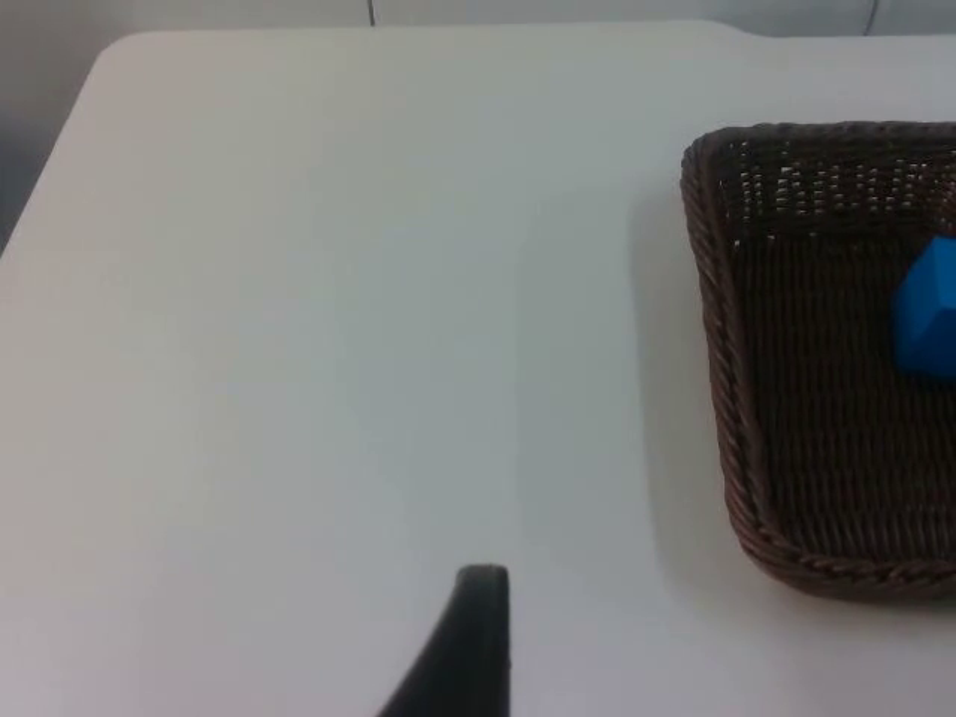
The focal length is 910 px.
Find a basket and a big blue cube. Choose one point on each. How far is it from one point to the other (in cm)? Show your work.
Basket: at (719, 344), depth ~ 43.1 cm
Big blue cube: at (928, 305), depth ~ 45.8 cm
Offset in the image plane ~ 11.1 cm
Depth offset = 45.8 - 43.1 = 2.7 cm
Distance = sqrt(offset in the image plane**2 + depth offset**2) = sqrt(11.1**2 + 2.7**2) = 11.4 cm
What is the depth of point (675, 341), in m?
0.519
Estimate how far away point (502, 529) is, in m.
0.446
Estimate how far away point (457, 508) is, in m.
0.454
